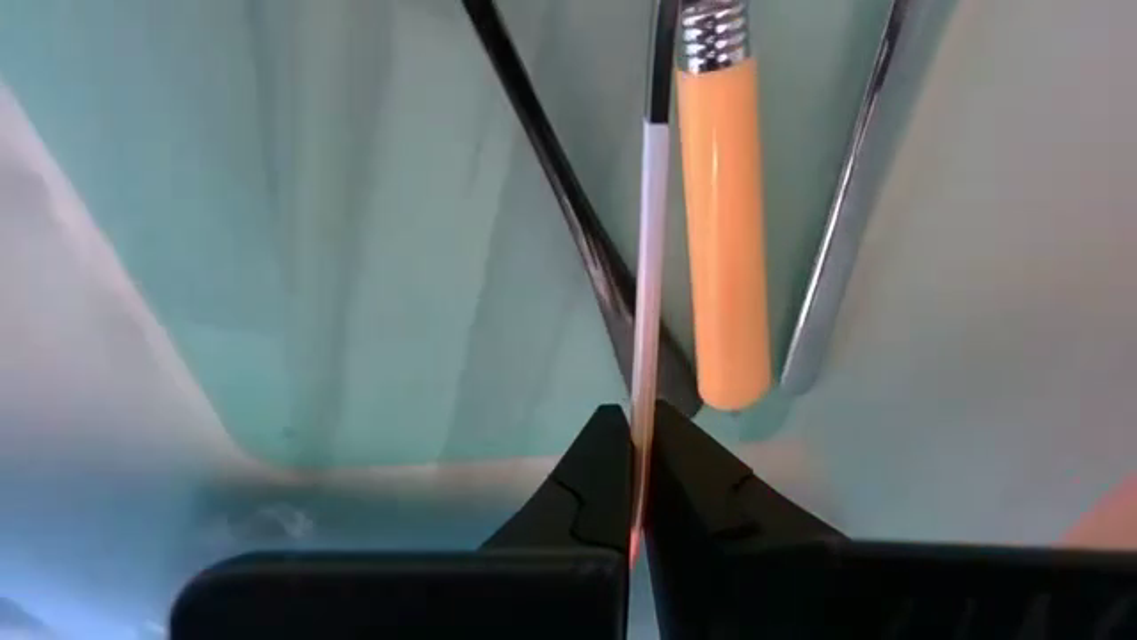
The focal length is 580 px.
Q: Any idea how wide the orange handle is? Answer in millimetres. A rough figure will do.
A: 15 mm
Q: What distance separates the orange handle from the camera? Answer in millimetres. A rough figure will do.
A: 102 mm
